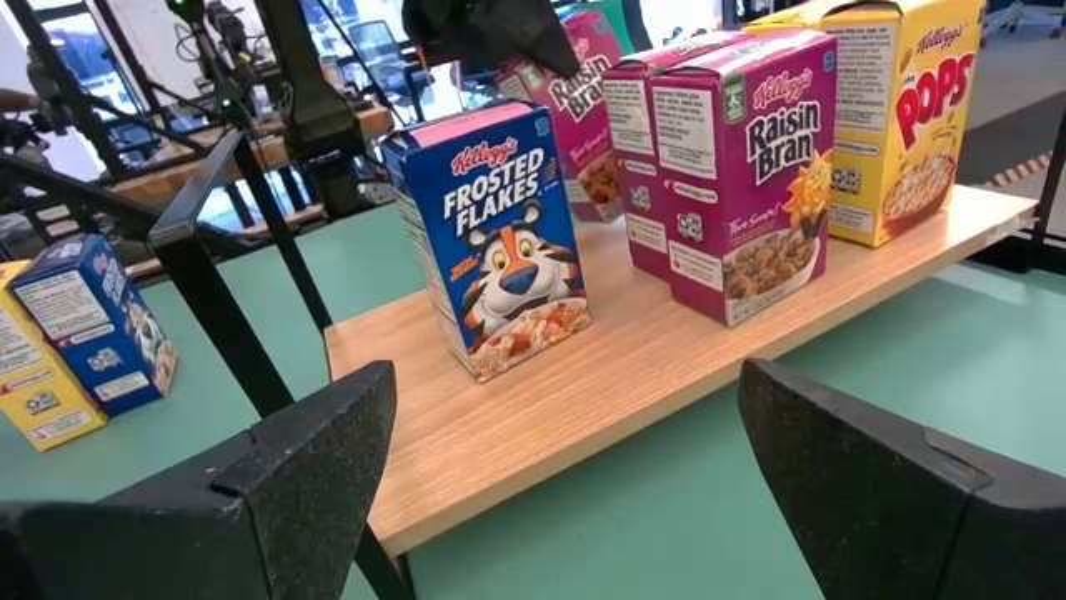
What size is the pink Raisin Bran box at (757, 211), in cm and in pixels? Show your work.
Physical size ≈ 12.3 cm
Endpoints: (741, 42), (766, 305)
Apparent size = √((766 - 741)² + (305 - 42)²) = 264 px
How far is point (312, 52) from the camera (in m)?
0.582
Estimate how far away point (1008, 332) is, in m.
0.275
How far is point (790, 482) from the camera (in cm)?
9.1
